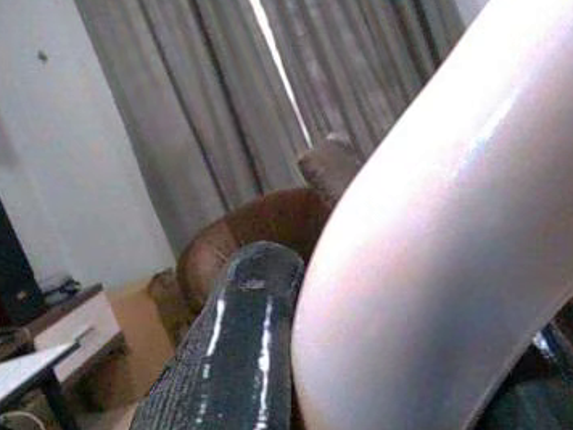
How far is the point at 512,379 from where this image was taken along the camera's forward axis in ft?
0.210

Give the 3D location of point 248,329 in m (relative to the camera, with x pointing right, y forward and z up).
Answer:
(-0.004, 0.068, -0.012)

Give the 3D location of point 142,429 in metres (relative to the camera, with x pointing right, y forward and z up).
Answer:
(-0.013, 0.059, -0.019)

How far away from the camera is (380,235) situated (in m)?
0.062

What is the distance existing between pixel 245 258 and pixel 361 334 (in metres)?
0.027

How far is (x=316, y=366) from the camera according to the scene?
0.065 m

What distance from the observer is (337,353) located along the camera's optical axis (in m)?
0.064

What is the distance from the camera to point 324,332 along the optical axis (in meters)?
0.065

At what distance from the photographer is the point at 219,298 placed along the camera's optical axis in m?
0.075

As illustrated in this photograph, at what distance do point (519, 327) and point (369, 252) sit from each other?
0.050 ft

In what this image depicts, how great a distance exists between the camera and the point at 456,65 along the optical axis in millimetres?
64

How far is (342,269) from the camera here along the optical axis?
65 millimetres

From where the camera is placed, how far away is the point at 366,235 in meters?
0.063

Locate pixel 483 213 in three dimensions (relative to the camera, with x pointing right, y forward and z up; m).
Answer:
(0.018, 0.058, 0.000)
